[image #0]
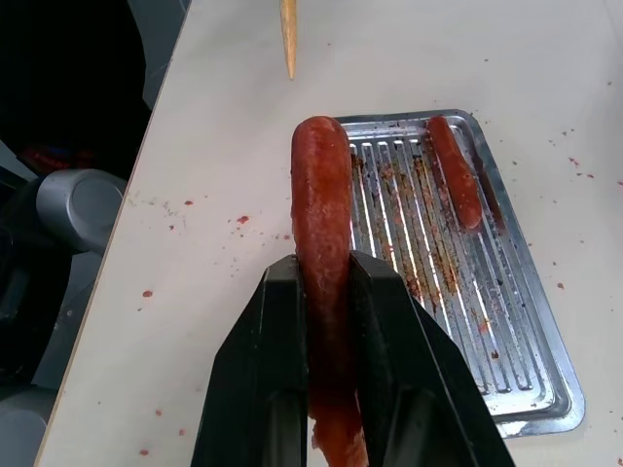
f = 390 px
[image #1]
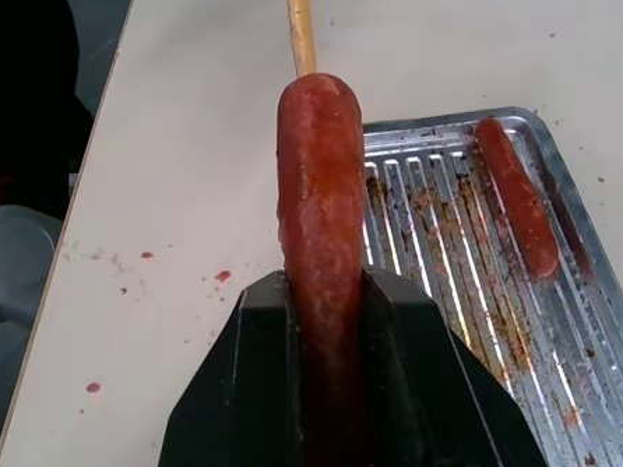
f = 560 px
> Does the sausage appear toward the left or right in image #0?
right
